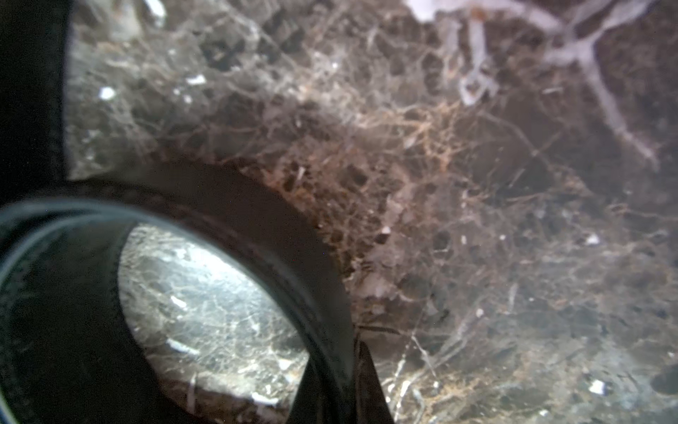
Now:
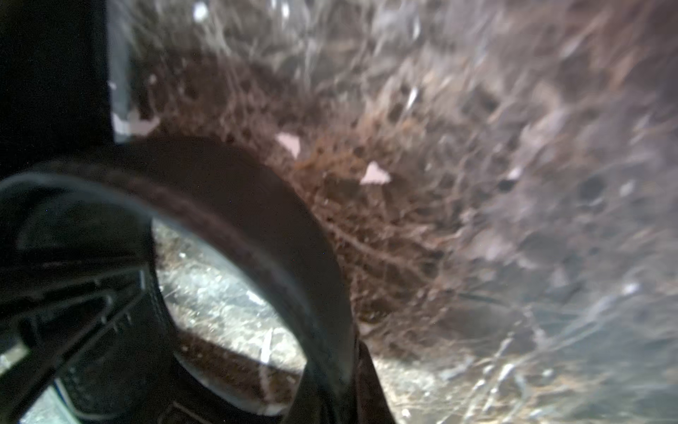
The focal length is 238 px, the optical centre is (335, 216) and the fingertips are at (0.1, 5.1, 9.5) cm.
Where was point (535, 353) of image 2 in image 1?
[424, 370]
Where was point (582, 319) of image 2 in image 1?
[452, 339]
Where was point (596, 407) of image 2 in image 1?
[475, 407]
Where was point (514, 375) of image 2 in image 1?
[412, 390]
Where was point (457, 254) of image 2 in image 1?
[353, 294]
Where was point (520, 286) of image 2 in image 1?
[404, 316]
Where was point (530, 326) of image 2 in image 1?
[417, 348]
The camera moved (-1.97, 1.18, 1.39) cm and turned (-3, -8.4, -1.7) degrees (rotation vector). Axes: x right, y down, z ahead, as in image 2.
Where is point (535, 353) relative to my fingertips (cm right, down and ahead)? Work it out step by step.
Match in image 1: (424, 370)
Lens distortion: small
Without the rotation = (424, 370) rotated by (3, 8.4, 1.7) degrees = (458, 365)
Parallax in x = 458 − 535 = -77 px
Pixels from centre = 458 − 335 = 123 px
Depth = (focal length × move right − pixels from centre × move ahead) ÷ parallax = (238 × (-1.97) − 123 × 1.39) ÷ (-77) = (-468.86 − 170.97) ÷ (-77) = -639.83 ÷ (-77) = 8.3 cm
Right of the camera ≈ 7.0 cm
Down from the camera ≈ 4.5 cm
Offset = (right, down, depth) − fingertips = (7.0, 4.5, 8.3) − (0.1, 5.1, 9.5) = (6.9, -0.6, -1.2) cm
Between the fingers? no
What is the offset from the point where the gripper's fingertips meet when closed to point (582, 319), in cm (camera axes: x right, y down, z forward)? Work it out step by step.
Match in image 1: (452, 339)
Lens distortion: small
Without the rotation = (452, 339) rotated by (3, 8.4, 1.7) degrees = (491, 338)
Parallax in x = 491 − 582 = -91 px
Pixels from centre = 491 − 335 = 156 px
Depth = (focal length × move right − pixels from centre × move ahead) ÷ parallax = (238 × (-1.97) − 156 × 1.39) ÷ (-91) = (-468.86 − 216.84) ÷ (-91) = -685.7 ÷ (-91) = 7.5 cm
Right of the camera ≈ 7.8 cm
Down from the camera ≈ 3.1 cm
Offset = (right, down, depth) − fingertips = (7.8, 3.1, 7.5) − (0.1, 5.1, 9.5) = (7.7, -2.0, -2.0) cm
Between the fingers? no
